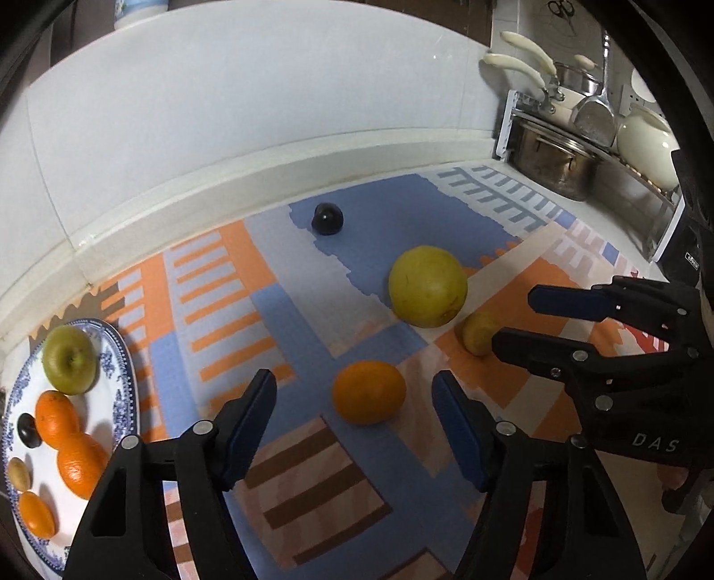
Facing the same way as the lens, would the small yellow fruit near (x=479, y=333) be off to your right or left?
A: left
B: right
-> B
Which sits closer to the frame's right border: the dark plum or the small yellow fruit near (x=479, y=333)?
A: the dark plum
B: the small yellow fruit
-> B
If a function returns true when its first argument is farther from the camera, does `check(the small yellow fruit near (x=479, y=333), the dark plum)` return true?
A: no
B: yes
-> A
